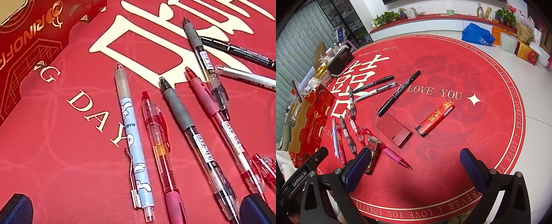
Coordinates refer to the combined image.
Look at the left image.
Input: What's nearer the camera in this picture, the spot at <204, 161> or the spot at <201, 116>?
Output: The spot at <204, 161> is nearer the lens.
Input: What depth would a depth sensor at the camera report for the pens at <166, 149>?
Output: About 0.184 metres from the camera.
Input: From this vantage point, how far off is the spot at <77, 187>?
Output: It's 0.168 metres away.
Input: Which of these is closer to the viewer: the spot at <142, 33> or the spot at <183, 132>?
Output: Closer: the spot at <183, 132>
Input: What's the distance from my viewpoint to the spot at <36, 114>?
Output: Its depth is about 0.197 metres.
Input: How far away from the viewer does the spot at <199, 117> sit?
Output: Depth: 0.211 metres.
